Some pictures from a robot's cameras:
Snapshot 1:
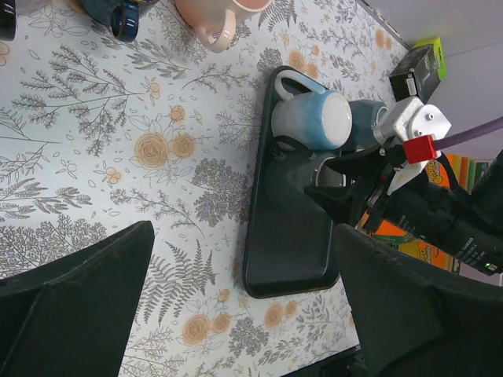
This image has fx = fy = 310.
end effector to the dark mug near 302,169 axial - 20.9 centimeters
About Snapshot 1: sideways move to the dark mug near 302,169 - right: 7.8 centimeters
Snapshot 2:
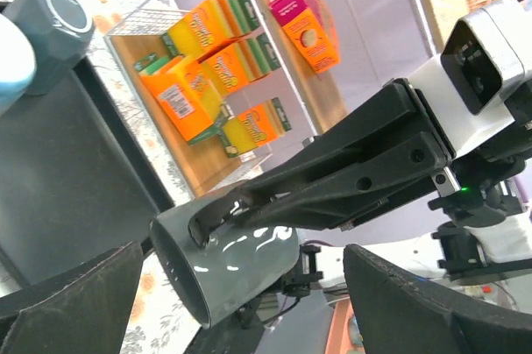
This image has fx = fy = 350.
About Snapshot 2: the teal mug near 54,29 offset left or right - left: 18.9 centimeters
